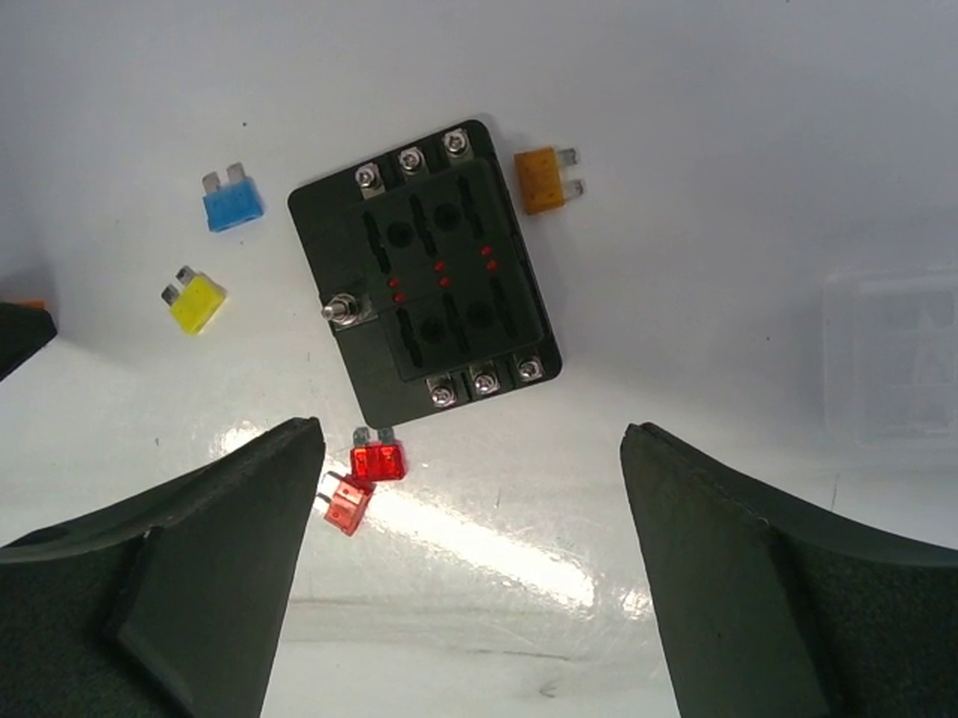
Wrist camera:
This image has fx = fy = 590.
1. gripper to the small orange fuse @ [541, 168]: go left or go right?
Right, as far as I can tell.
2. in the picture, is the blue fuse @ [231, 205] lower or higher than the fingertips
The blue fuse @ [231, 205] is higher in the picture.
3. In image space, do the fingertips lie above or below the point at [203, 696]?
In the camera image, the fingertips are above the point at [203, 696].
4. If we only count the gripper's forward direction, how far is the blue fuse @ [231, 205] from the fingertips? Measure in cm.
Something like 8.7 cm.
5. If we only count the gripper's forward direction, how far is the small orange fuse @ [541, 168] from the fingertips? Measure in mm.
Roughly 81 mm.
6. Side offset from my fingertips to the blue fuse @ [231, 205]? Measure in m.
It comes to 0.080 m to the left.
